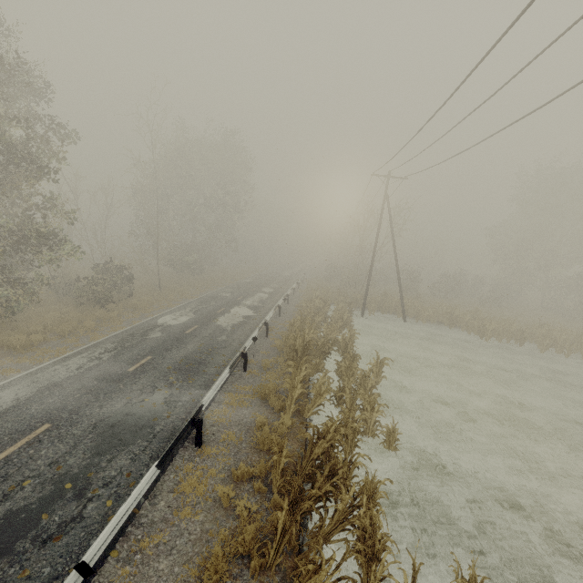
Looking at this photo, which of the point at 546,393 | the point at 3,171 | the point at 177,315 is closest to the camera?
the point at 3,171

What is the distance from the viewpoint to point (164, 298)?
2534 cm

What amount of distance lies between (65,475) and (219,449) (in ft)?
11.7

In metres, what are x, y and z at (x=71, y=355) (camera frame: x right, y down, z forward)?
(-9.82, 2.87, 13.02)

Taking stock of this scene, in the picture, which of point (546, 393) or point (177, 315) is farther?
point (177, 315)

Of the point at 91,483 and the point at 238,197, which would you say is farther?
the point at 238,197

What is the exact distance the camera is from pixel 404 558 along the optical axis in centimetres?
635

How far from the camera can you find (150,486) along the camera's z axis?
22.4 ft

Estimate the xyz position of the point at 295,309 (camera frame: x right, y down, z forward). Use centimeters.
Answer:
(37, 160, 2622)

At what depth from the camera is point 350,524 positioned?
5996 millimetres

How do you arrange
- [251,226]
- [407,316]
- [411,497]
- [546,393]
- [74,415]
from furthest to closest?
1. [251,226]
2. [407,316]
3. [546,393]
4. [74,415]
5. [411,497]

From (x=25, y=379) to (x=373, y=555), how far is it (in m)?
12.6

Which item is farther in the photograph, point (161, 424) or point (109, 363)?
point (109, 363)

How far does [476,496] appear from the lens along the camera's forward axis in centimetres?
820

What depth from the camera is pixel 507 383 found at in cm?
1555

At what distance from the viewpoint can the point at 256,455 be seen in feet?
27.1

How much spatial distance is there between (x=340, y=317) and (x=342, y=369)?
28.6 ft

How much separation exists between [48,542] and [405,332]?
73.3 feet

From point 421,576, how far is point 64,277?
25.6 metres

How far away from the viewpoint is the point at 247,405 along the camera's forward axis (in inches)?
418

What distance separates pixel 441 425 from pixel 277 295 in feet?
69.7

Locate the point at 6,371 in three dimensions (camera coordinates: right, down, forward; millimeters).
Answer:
(-11101, 3108, 11367)

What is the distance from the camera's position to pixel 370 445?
9.92 m
